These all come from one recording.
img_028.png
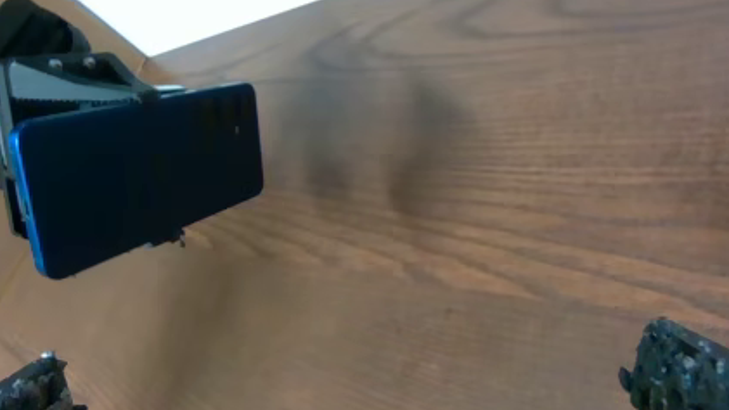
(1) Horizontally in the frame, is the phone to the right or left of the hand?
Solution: left
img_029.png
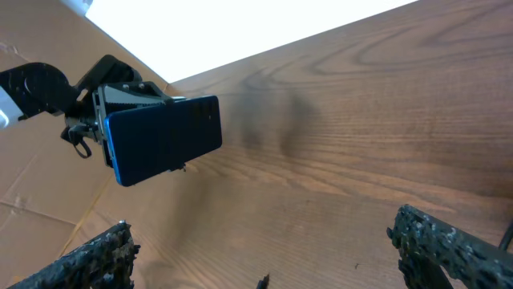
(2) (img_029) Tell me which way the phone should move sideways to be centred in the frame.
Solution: right
